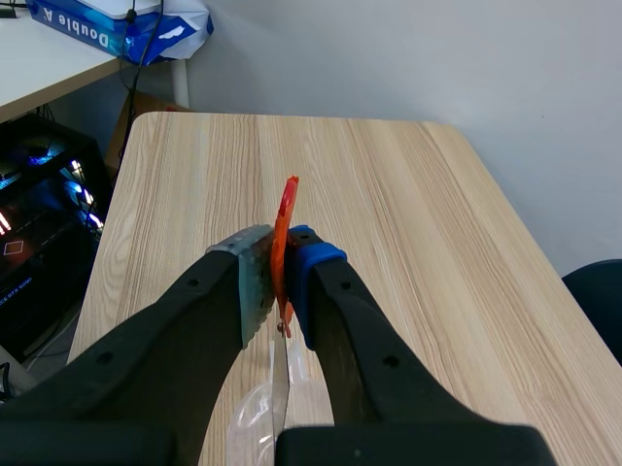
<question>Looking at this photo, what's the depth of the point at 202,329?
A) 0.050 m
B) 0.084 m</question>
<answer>B</answer>
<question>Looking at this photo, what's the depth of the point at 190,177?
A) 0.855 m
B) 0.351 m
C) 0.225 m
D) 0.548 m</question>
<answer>D</answer>
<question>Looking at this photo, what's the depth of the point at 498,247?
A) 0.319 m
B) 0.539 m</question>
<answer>B</answer>
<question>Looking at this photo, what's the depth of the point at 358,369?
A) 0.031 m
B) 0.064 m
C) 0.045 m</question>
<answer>B</answer>
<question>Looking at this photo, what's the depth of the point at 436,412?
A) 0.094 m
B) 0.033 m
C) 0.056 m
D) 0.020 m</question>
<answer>C</answer>
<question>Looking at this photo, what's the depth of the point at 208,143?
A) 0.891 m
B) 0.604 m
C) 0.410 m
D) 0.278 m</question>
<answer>B</answer>
